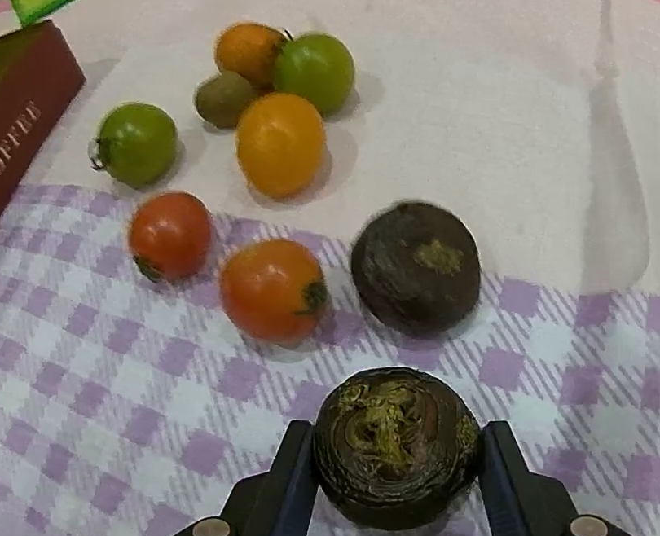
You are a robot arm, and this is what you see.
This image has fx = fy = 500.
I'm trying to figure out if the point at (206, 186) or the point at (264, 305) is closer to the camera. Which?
The point at (264, 305), I think.
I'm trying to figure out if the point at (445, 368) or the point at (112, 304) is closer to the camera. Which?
The point at (445, 368), I think.
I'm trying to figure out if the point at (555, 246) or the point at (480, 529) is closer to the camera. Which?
The point at (480, 529), I think.
